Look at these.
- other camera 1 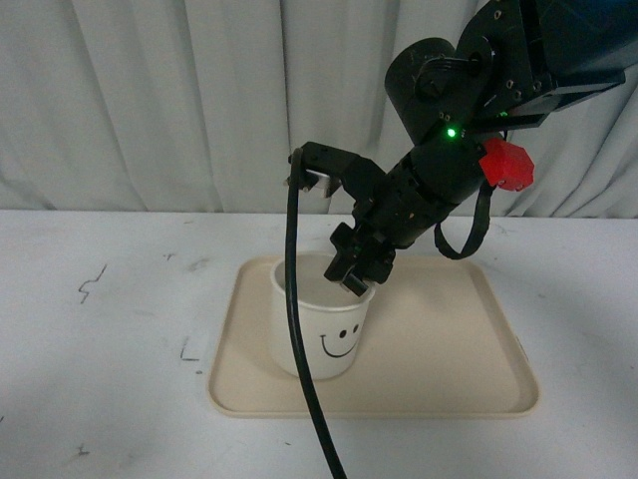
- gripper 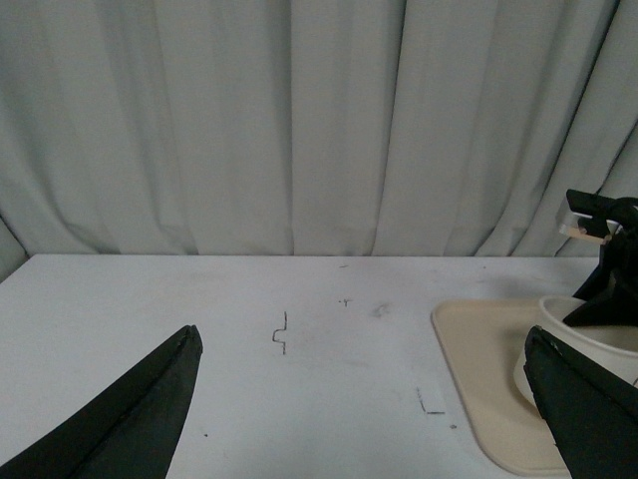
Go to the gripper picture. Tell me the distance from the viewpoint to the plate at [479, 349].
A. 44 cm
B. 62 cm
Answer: A
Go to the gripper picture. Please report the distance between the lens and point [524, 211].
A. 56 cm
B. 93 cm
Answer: A
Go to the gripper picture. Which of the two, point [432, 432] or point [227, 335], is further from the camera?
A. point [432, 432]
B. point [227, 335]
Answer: B
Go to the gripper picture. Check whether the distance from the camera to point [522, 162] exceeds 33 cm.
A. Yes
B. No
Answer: A
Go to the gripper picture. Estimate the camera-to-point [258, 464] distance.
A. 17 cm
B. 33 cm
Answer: B
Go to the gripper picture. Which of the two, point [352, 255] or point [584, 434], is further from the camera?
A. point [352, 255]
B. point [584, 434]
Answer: A
